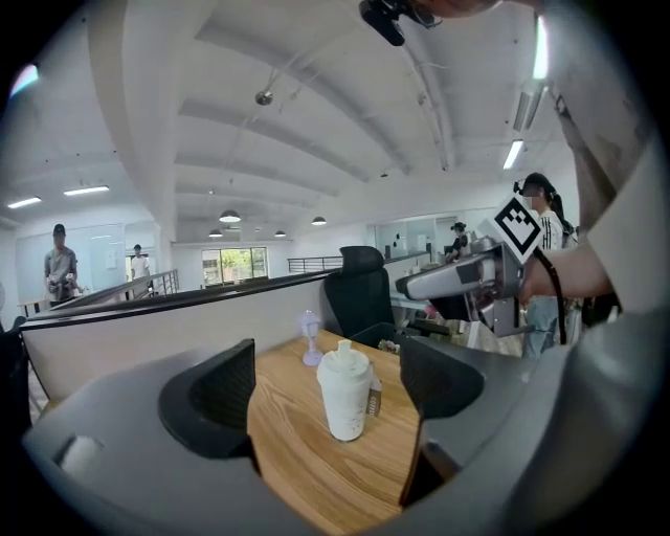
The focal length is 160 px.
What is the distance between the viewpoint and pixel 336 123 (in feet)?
8.42

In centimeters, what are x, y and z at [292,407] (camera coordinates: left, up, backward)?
(9.7, -35.6, -30.9)

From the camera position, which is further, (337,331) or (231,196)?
(231,196)

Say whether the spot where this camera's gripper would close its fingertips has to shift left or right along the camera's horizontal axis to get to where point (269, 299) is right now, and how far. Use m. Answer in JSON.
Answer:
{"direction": "left", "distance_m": 0.259}

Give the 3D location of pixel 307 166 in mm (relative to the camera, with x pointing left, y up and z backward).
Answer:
(723, 2940, -4229)

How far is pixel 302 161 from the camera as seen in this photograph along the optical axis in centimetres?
392.6

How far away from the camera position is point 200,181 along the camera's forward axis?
3.52 m

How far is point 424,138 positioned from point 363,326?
14.270ft

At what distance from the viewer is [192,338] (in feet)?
1.27

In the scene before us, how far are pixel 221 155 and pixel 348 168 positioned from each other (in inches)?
139.92

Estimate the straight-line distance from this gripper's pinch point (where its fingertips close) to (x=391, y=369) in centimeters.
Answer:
46.0

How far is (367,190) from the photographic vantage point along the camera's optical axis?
5.35 meters

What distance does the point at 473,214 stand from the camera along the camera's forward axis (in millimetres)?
3562

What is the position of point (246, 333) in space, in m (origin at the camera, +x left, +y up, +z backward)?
(0.322, -0.258, -0.530)

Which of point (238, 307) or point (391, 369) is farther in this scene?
point (238, 307)

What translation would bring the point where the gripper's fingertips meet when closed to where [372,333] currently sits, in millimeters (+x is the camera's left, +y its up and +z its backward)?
(-231, -348, -763)

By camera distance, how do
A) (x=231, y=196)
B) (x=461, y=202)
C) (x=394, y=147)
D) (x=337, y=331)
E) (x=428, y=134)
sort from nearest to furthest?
(x=337, y=331)
(x=428, y=134)
(x=394, y=147)
(x=461, y=202)
(x=231, y=196)

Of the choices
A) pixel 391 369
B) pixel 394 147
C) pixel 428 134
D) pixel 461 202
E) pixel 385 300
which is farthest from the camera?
pixel 461 202

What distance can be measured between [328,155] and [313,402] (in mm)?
4801

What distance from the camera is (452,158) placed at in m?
2.99

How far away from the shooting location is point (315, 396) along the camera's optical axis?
1.143 ft

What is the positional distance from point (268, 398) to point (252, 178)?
17.663 feet

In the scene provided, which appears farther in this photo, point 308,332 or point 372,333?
point 372,333

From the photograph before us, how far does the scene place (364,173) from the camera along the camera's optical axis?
16.094 feet

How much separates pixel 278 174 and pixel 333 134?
86.91 inches

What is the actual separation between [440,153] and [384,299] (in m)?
4.19

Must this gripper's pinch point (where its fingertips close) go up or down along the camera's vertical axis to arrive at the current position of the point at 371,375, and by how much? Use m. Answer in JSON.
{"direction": "down", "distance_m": 0.115}
